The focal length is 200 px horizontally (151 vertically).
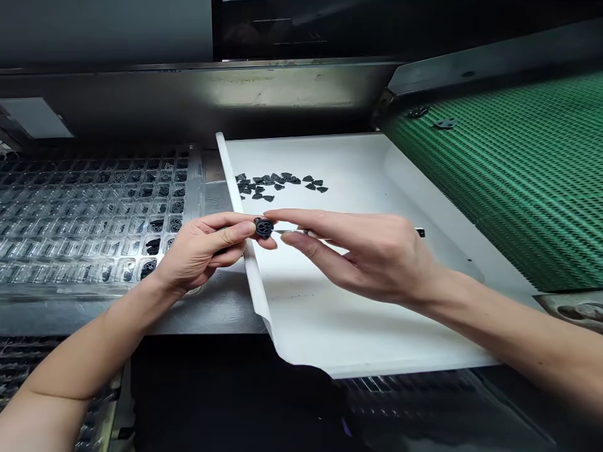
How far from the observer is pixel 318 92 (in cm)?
42.6

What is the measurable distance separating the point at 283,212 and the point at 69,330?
1.235 feet

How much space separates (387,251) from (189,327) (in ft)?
0.939

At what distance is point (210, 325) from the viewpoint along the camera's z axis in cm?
26.9

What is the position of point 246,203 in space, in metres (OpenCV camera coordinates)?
(-0.106, -0.061, 0.398)

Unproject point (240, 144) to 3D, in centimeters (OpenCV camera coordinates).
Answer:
(-14.0, -26.4, 46.1)

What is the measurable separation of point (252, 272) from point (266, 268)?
0.122m

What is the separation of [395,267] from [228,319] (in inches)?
9.54

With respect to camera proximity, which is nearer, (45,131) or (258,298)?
(258,298)

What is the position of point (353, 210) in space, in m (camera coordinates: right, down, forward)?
(0.090, -0.040, 0.470)

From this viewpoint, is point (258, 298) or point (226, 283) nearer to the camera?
point (258, 298)

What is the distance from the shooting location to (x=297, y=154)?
1.649 ft

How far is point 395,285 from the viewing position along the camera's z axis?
0.629 feet

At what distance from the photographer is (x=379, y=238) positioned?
0.174 m

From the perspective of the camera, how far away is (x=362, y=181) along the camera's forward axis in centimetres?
51.9

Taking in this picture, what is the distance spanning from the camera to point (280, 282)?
0.337m

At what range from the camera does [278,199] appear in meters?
0.428

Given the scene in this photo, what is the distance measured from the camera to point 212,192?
1.362 feet

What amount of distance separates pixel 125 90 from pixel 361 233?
53.35 inches

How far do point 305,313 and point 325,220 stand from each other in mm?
174
